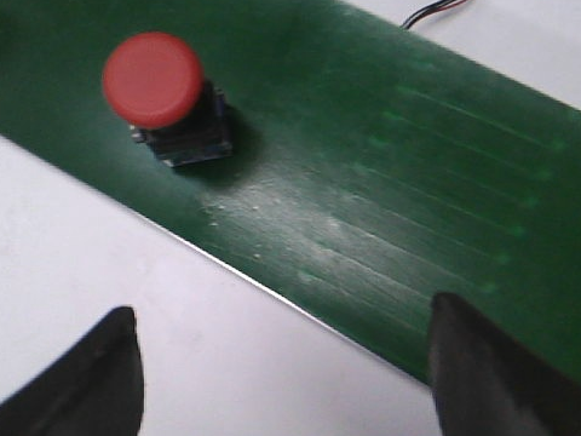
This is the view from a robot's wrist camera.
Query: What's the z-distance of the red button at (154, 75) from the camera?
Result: 222 mm
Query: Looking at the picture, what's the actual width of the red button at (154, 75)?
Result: 37 mm
